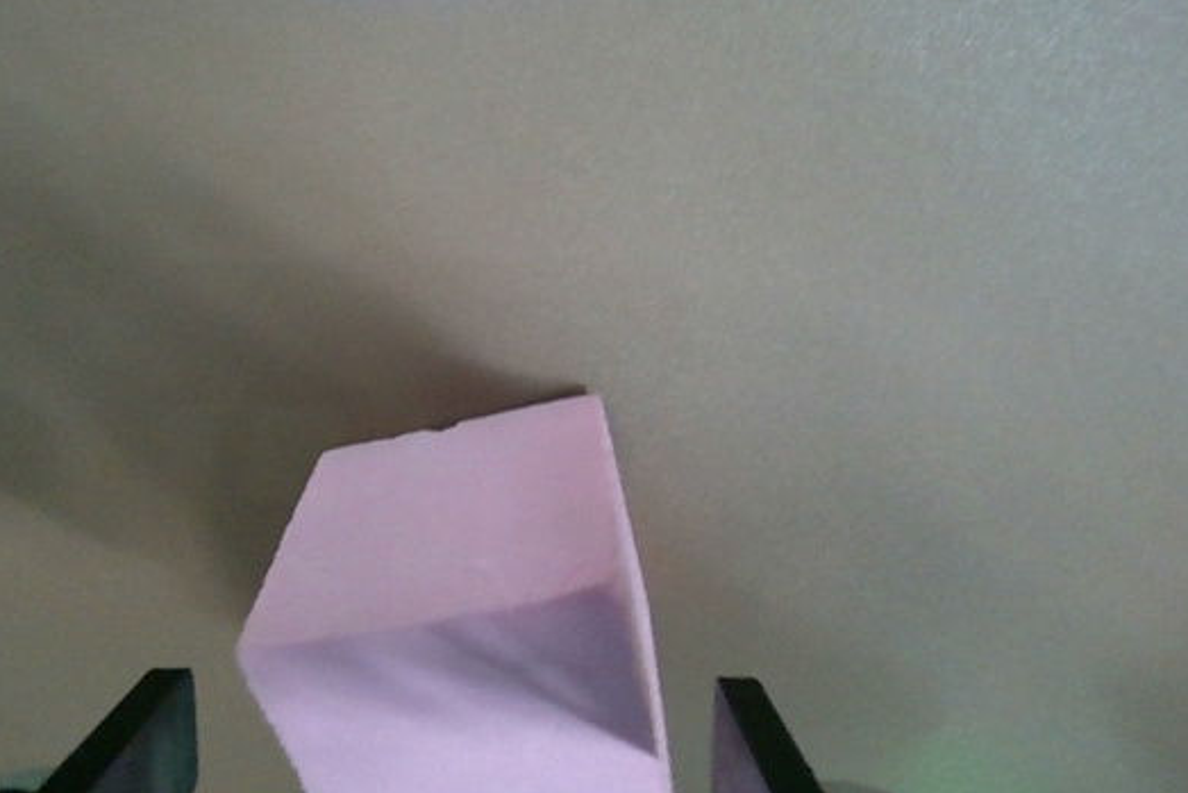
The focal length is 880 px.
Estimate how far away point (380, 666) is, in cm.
13.7
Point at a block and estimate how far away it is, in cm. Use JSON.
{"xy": [446, 650], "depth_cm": 13.5}
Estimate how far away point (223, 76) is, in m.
0.163
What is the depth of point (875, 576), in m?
0.211
